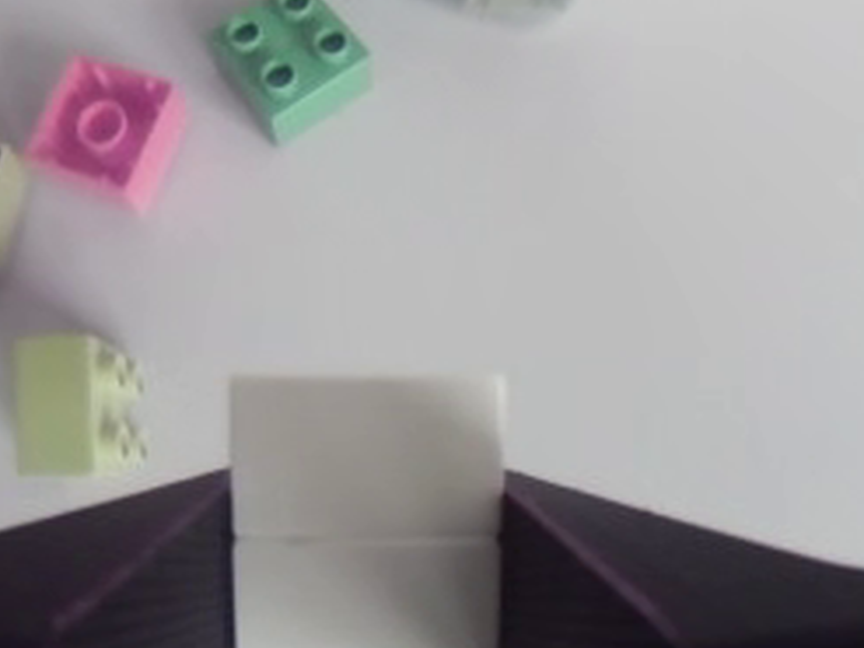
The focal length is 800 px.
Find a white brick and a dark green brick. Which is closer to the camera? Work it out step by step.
White brick: at (369, 562), depth ≈ 8.4 cm
Dark green brick: at (295, 61), depth ≈ 19.7 cm
Comparison: 8.4 < 19.7
Closer to the camera: white brick
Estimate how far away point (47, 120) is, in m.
0.19
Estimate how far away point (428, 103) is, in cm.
21.5
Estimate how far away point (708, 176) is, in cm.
21.2
